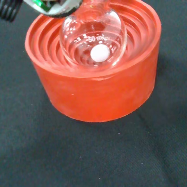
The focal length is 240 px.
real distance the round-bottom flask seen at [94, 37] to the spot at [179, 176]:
10cm
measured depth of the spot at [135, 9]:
18cm
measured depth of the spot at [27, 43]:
17cm
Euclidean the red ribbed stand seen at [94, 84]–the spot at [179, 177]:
8cm
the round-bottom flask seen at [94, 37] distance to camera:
16cm
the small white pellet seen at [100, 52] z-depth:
16cm
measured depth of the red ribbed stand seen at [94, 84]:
14cm
